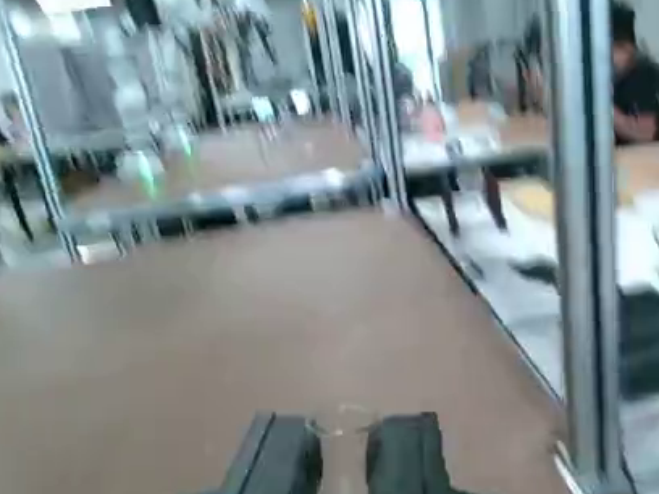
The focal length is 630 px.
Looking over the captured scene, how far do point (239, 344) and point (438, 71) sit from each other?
4907 millimetres

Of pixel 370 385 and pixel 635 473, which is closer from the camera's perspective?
pixel 635 473

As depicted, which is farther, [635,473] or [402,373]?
[402,373]

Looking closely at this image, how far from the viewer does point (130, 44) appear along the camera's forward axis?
289.1 cm

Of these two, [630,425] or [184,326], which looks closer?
[630,425]

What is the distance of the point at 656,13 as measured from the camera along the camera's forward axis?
4912 millimetres

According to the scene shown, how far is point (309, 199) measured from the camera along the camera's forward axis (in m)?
2.42

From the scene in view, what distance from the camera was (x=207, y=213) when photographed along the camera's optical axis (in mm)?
2431

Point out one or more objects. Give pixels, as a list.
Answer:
- person (646, 91)

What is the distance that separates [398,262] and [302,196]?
121.2 centimetres

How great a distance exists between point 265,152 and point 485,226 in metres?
2.03

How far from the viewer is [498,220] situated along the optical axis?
4.660 ft

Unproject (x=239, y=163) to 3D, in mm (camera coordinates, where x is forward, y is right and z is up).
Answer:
(3026, -419, 395)

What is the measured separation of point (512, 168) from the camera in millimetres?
2306

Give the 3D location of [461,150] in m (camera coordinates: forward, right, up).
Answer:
(2.431, 0.522, 0.379)

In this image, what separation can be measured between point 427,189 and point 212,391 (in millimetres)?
1555

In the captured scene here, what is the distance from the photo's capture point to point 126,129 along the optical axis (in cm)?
301.8

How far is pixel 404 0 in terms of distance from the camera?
563.0 centimetres
